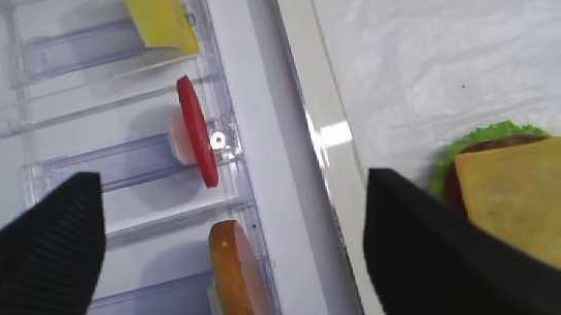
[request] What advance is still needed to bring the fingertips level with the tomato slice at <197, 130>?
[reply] Roughly 8.6 in
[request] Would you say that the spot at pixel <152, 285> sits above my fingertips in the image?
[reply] No
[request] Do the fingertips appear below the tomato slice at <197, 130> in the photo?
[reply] Yes
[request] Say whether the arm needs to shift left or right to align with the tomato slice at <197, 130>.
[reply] Left
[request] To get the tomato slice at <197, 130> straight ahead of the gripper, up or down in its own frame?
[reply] Down
